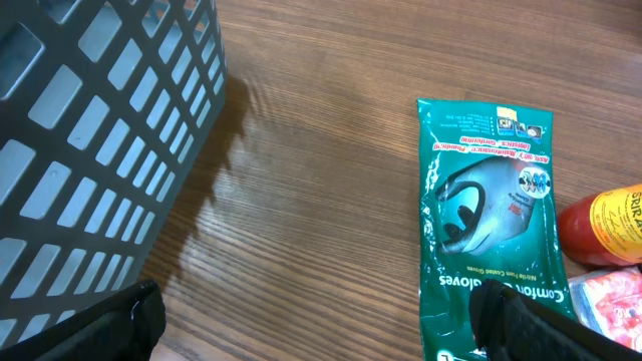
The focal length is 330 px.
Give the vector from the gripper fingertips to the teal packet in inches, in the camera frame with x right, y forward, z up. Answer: (6.1, 8.1, 0.6)
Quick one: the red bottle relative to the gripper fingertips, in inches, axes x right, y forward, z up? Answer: (8.9, 6.5, 0.1)
